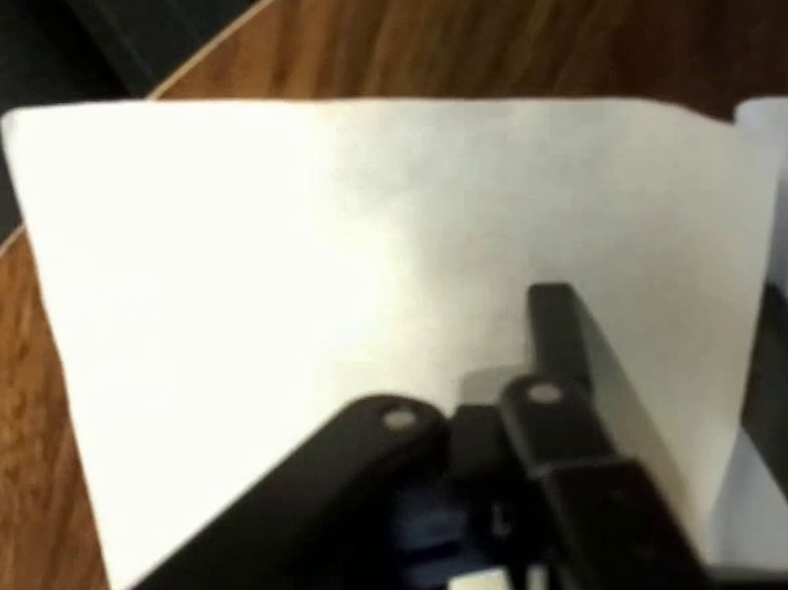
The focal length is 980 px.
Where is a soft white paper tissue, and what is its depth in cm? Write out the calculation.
Pixel: (294, 248)
Opposite edges: (59, 352), (758, 302)
Size in the image = sqrt((758 - 59)^2 + (352 - 302)^2) = 701 px
True size ≈ 12.1 cm
Depth = focal length * true size / size in the image = 980 * 12.1 / 701 = 16.9 cm
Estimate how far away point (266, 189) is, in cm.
16.0
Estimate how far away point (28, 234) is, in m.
0.164
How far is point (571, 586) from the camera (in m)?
0.088
